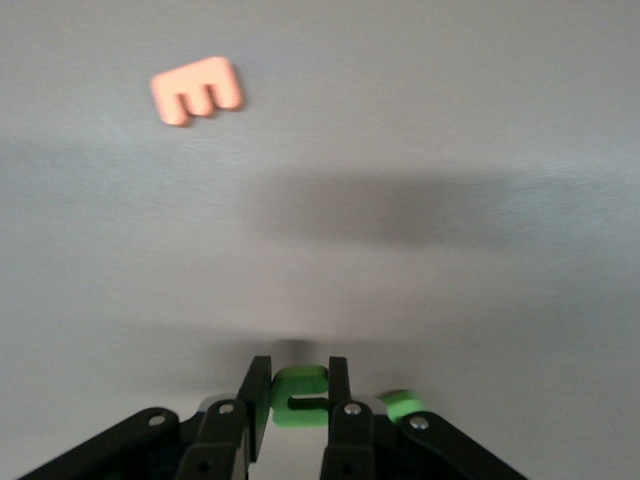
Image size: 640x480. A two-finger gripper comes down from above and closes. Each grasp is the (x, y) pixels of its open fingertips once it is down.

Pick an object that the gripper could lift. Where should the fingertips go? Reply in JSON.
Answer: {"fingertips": [[183, 41], [216, 144]]}

